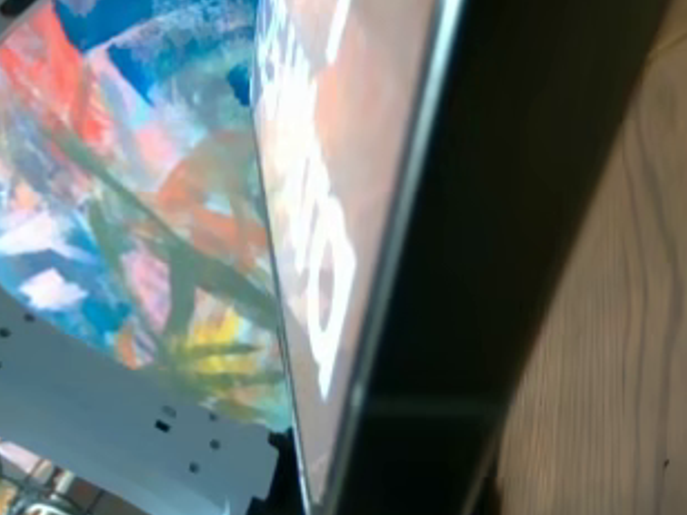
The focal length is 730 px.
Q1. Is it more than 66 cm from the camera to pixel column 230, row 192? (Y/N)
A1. Y

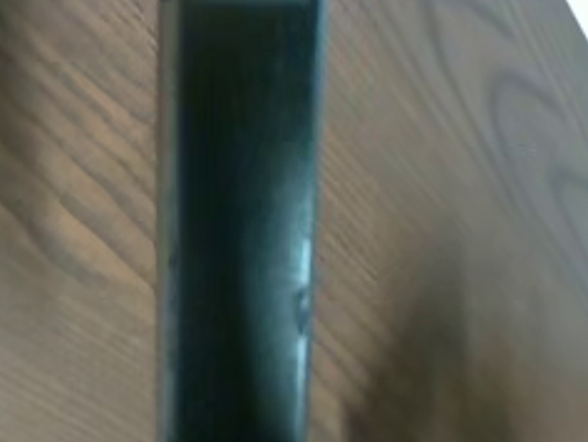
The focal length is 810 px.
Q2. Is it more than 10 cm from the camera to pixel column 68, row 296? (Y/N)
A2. Y

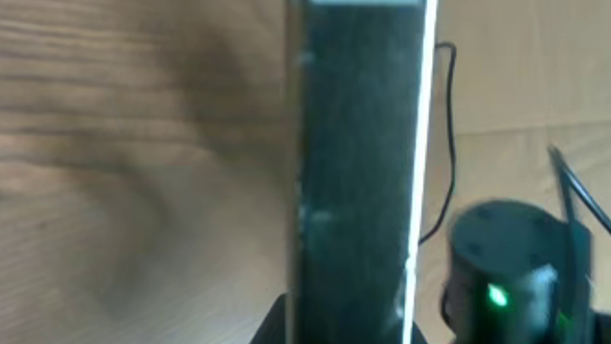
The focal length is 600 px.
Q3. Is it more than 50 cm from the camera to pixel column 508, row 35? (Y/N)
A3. Y

